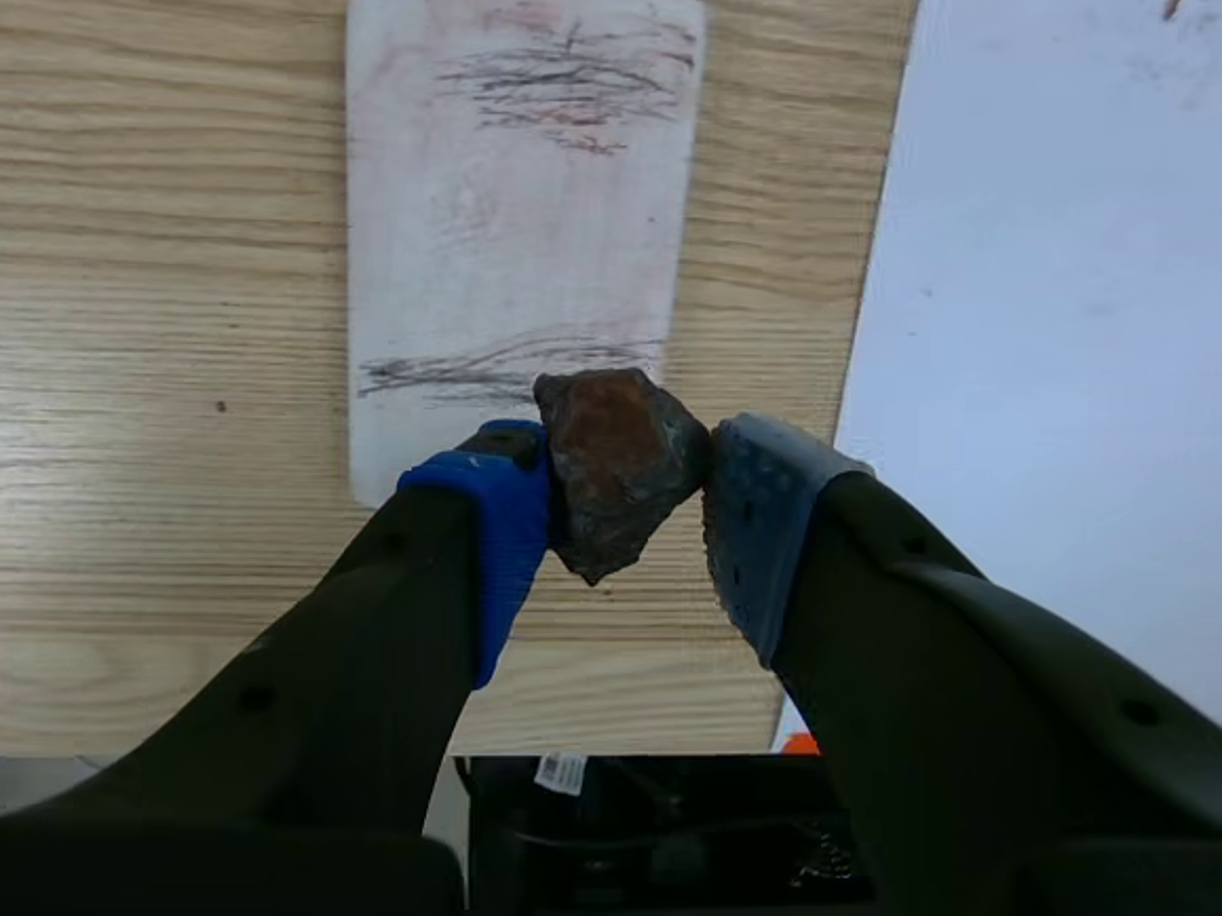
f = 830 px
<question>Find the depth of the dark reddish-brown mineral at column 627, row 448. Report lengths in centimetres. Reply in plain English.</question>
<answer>The dark reddish-brown mineral at column 627, row 448 is at a depth of 12.4 cm.</answer>
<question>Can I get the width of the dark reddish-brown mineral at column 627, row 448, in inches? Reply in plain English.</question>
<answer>The width of the dark reddish-brown mineral at column 627, row 448 is 0.9 in.</answer>
